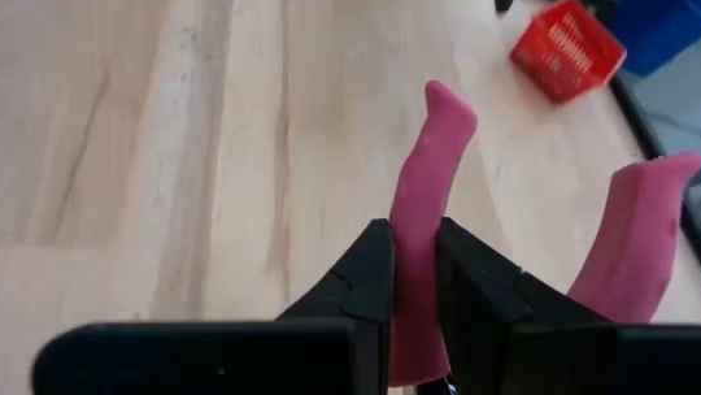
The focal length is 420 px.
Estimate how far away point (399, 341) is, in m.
0.090
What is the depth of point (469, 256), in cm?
8.1
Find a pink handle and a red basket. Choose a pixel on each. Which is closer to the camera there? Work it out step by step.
Pink handle: pixel (429, 169), depth ~ 10.0 cm
Red basket: pixel (588, 56), depth ~ 55.0 cm
Depths: 10.0 < 55.0
Closer: pink handle
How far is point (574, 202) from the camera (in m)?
0.423
